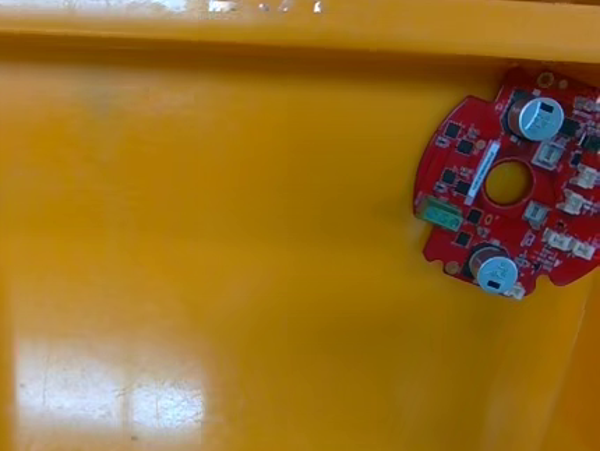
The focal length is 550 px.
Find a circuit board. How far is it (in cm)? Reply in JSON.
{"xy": [511, 183], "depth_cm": 23.0}
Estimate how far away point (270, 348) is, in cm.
26.3
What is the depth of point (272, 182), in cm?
23.3
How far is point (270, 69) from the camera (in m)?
0.216
